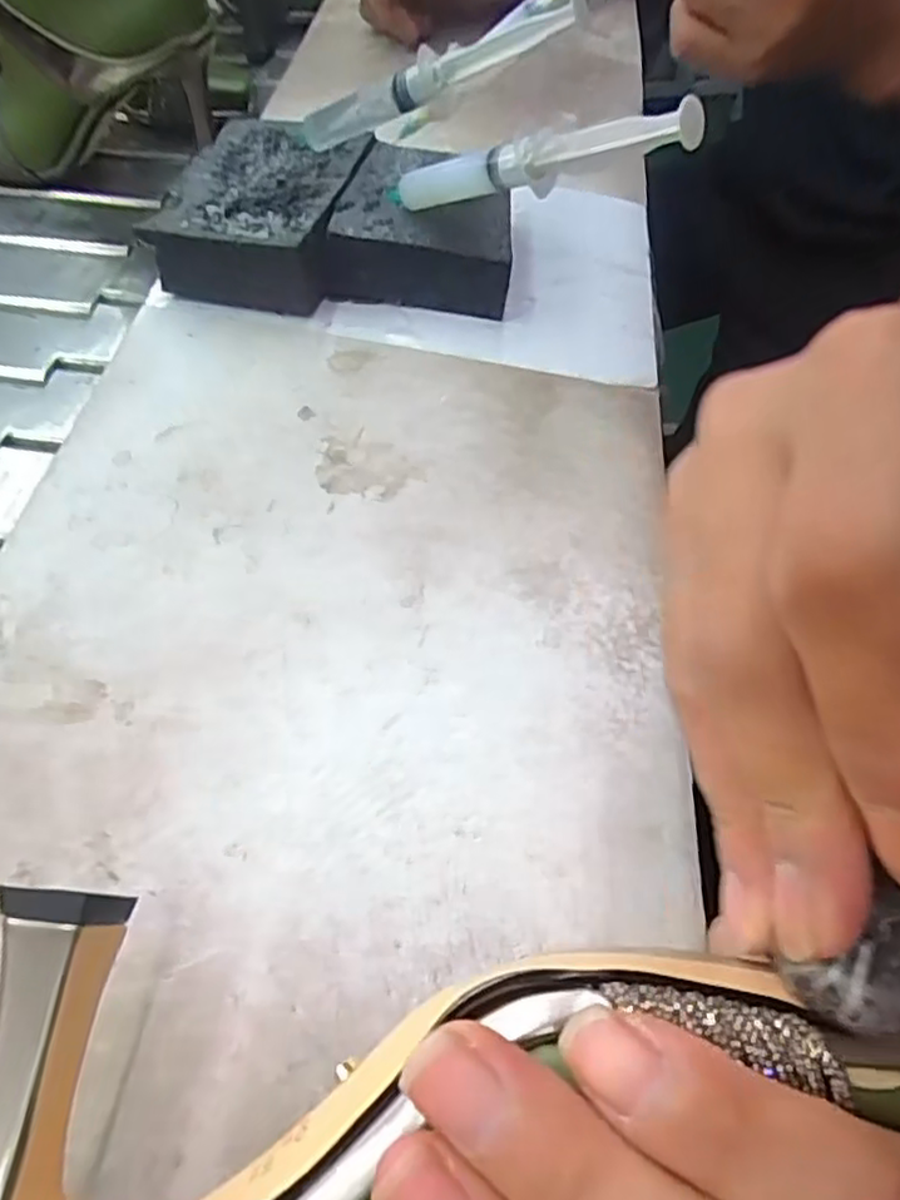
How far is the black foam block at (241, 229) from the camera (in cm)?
39.4
